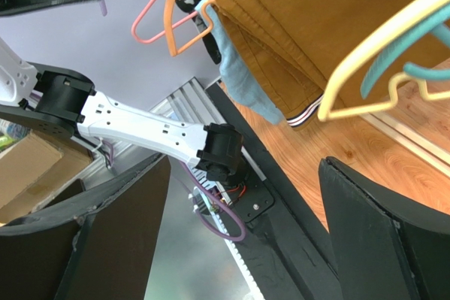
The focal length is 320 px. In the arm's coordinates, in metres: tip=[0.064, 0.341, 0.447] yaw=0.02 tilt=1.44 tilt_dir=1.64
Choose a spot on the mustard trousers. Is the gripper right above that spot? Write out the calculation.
Mustard trousers: at (333, 13)
Spot straight below the gripper: (349, 274)
Gap right in the image ≈ 0.055 m (measured parallel to the ground, though from here the point appears left of the landing spot)
Gap up in the image ≈ 0.232 m
Image right, in the arm's axes = (cos(yaw), sin(yaw)) = (cos(0.02), sin(0.02)) = (1.000, 0.020)
Image up, in the arm's axes = (-sin(yaw), cos(yaw)) = (-0.020, 1.000)
Move = gap right * image right + gap up * image up = 0.055 * (1.000, 0.020) + 0.232 * (-0.020, 1.000) = (0.050, 0.233) m
New position = tip + move = (0.064, 0.341) + (0.050, 0.233) = (0.114, 0.574) m
Length of the move = sqrt(0.050^2 + 0.233^2) = 0.238 m
Lined up (within 0.02 m)? 0.238 >= 0.02, so no
